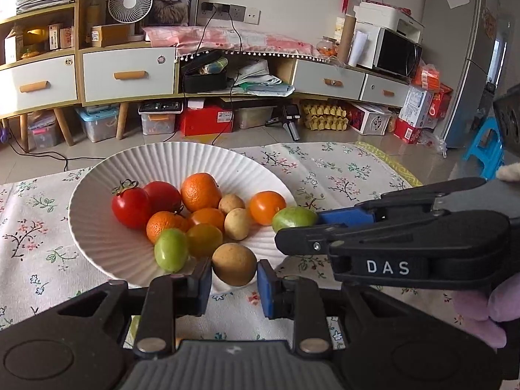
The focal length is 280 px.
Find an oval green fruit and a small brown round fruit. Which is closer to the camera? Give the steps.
Oval green fruit: pixel (171, 249), depth ≈ 19.1 cm
Small brown round fruit: pixel (234, 261), depth ≈ 14.8 cm
Compare the depths: 14.8 < 19.1
Closer to the camera: small brown round fruit
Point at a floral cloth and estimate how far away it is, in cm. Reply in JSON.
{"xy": [14, 261], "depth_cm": 19.7}
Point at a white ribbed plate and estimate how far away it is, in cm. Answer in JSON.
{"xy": [119, 251], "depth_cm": 20.2}
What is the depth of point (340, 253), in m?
0.12
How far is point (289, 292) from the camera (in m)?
0.10
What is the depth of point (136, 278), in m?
0.17
